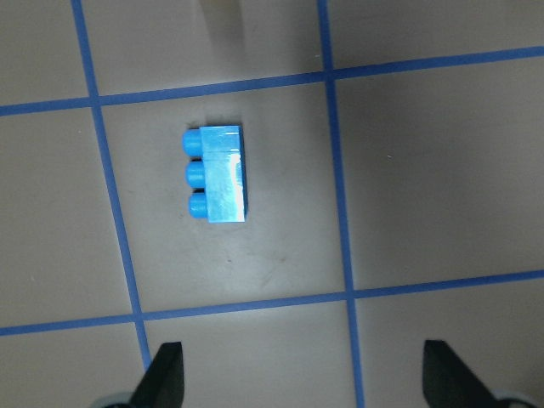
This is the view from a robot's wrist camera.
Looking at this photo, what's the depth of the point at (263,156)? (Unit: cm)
40.8 cm
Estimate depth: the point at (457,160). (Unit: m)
0.413 m
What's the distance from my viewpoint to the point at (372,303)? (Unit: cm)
44.4 cm
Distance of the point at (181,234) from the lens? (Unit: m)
0.423 m
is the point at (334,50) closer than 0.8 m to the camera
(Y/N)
Y
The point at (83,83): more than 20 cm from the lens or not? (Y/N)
Y
